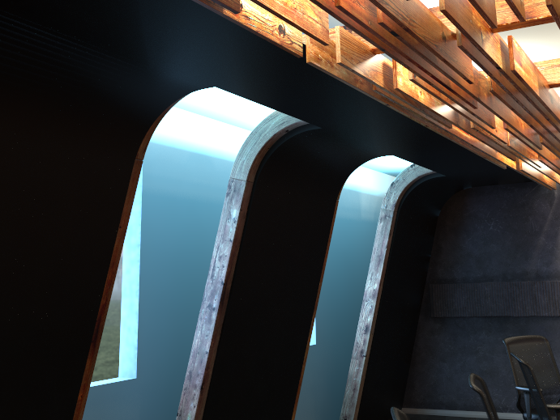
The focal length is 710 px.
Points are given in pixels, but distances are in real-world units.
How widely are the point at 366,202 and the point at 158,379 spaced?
5215 mm

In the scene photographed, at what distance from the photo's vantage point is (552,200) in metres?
9.41

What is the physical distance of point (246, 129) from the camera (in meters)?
8.19

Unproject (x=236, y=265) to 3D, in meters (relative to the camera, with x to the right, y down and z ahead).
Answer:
(-0.36, 0.45, 6.09)

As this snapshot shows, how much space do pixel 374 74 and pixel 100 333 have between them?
2.49 m

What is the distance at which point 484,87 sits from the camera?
4.56 meters

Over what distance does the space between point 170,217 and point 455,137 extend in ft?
9.40

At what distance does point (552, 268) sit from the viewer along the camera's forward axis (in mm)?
9356

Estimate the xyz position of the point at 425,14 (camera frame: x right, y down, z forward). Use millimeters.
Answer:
(708, -955, 3355)

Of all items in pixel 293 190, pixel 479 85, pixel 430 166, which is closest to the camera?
pixel 479 85

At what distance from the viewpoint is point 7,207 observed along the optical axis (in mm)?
4047

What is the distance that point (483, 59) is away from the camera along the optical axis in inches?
148

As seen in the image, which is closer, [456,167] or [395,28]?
[395,28]

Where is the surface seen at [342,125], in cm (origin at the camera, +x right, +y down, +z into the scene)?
(50, -68, 567)

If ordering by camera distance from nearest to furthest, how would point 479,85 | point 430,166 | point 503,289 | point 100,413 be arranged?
1. point 479,85
2. point 100,413
3. point 430,166
4. point 503,289

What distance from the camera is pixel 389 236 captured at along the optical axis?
883cm

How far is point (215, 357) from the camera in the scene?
6113mm

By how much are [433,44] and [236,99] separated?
3656 mm

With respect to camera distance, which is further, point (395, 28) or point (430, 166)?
point (430, 166)

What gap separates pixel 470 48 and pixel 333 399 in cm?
690

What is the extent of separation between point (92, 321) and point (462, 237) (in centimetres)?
643

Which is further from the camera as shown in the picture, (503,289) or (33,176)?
(503,289)

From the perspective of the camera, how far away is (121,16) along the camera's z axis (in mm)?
3308
